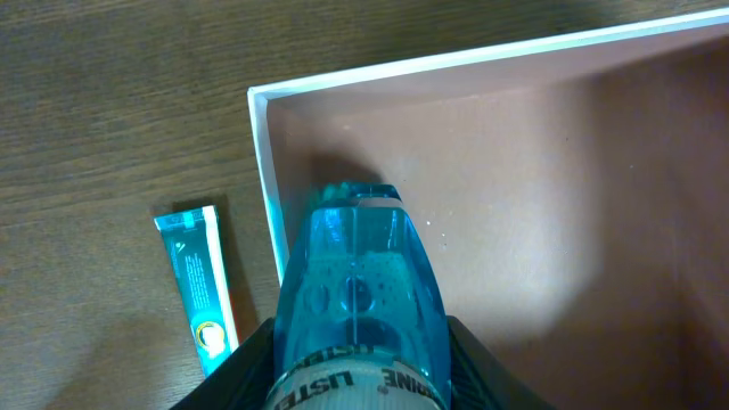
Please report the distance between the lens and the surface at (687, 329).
20.2 cm.
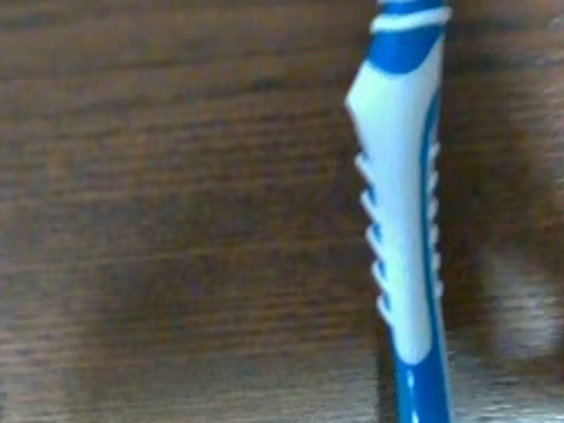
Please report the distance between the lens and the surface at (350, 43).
9.9 cm.
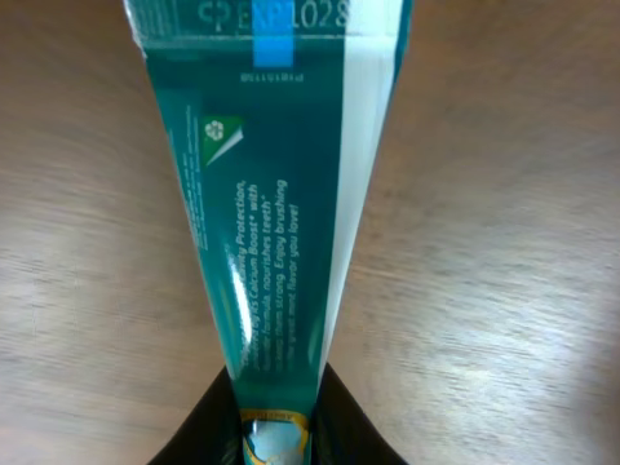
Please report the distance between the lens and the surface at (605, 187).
12.4 cm.
